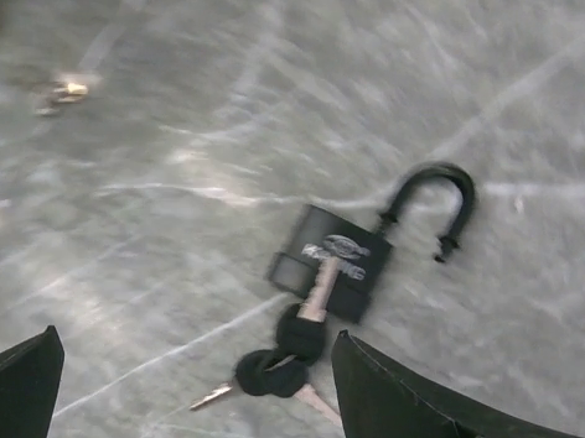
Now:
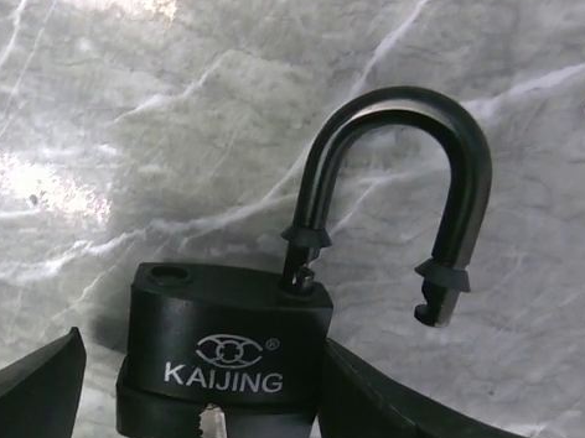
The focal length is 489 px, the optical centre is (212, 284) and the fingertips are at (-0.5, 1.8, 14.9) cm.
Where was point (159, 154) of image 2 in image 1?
[326, 165]
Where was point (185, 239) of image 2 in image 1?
[322, 208]
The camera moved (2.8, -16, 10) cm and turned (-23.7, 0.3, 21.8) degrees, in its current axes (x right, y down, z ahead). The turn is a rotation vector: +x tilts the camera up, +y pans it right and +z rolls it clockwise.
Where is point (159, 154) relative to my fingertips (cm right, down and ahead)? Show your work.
Same point in image 1: (326, 165)
Lens distortion: small
Corrected for the turn = (326, 165) rotated by (23.7, -0.3, -21.8) degrees = (241, -130)
Shift in y = -130 - 154 = -284 px
Pixels from centre = -130 - 284 = -414 px
Depth = (focal length * move down - pixels from centre * move ahead) / shift = (489 * (-16) - (-414) * 10) / (-284) = (-7824 - (-4140)) / (-284) = -3684 / (-284) = 13.0 cm
Right of the camera = (x - centre x) * depth / focal length = (159 - 212) * 13.0 / 489 = -1.4 cm
Down from the camera = (y - centre y) * depth / focal length = (154 - 284) * 13.0 / 489 = -3.5 cm
From the fingertips = (right, down, depth) - fingertips = (-1.4, -3.5, 13.0) - (-0.5, 1.8, 14.9) = (-0.9, -5.3, -1.9) cm
Between the fingers? no
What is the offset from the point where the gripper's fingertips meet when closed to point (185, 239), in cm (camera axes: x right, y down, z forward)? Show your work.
Same point in image 1: (322, 208)
Lens distortion: small
Corrected for the turn = (322, 208) rotated by (23.7, -0.3, -21.8) degrees = (254, -68)
Shift in y = -68 - 239 = -307 px
Pixels from centre = -68 - 284 = -352 px
Depth = (focal length * move down - pixels from centre * move ahead) / shift = (489 * (-16) - (-352) * 10) / (-307) = (-7824 - (-3520)) / (-307) = -4304 / (-307) = 14.0 cm
Right of the camera = (x - centre x) * depth / focal length = (185 - 212) * 14.0 / 489 = -0.8 cm
Down from the camera = (y - centre y) * depth / focal length = (239 - 284) * 14.0 / 489 = -1.3 cm
From the fingertips = (right, down, depth) - fingertips = (-0.8, -1.3, 14.0) - (-0.5, 1.8, 14.9) = (-0.3, -3.1, -0.9) cm
Between the fingers? no
